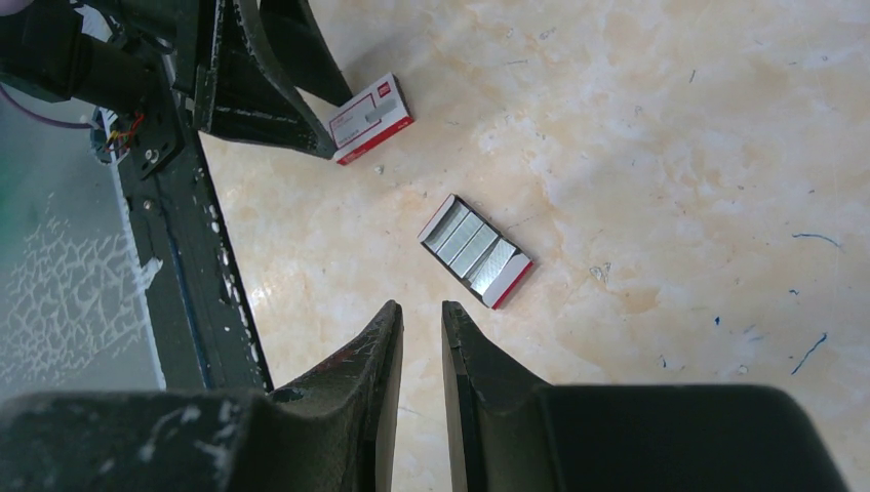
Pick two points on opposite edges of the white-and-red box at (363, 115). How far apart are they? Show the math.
Real size ≈ 4.0 cm
Edge pixels: (352, 99), (381, 142)
Size in the image = √((381 − 352)² + (142 − 99)²) = 52 px
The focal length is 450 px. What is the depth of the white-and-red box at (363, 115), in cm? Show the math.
Distance = focal length × real size ÷ size in the image = 450 × 4.0 ÷ 52 = 34.6 cm
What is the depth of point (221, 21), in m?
0.221
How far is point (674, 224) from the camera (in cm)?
23.8
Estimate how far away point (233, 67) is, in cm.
24.8
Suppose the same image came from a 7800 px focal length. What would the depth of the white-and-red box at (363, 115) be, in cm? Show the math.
Distance = focal length × real size ÷ size in the image = 7800 × 4.0 ÷ 52 = 600.0 cm
